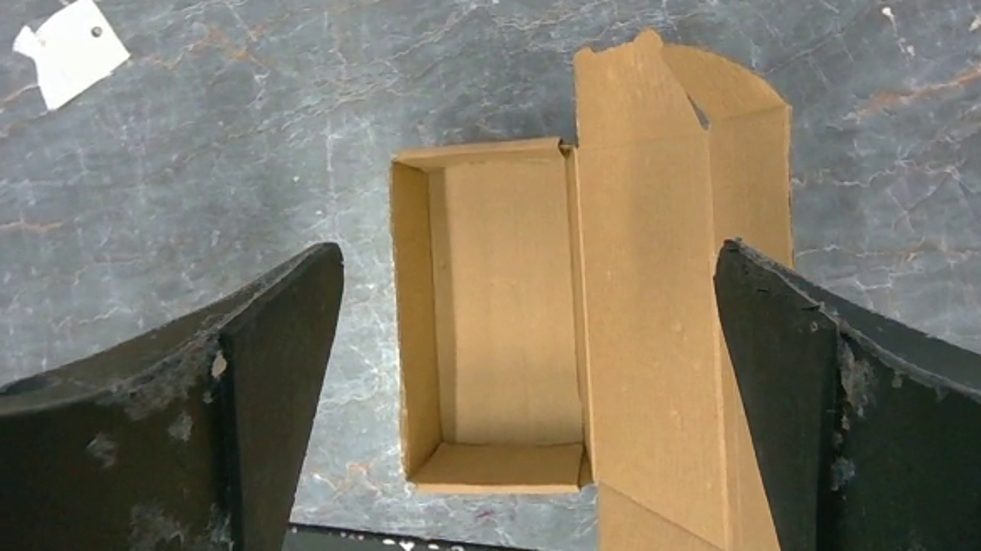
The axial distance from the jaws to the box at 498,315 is 10.8 cm.
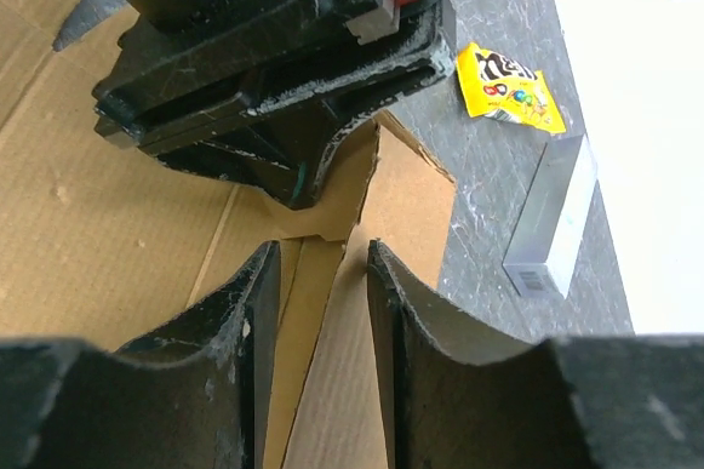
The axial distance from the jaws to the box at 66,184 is 3.6 cm.
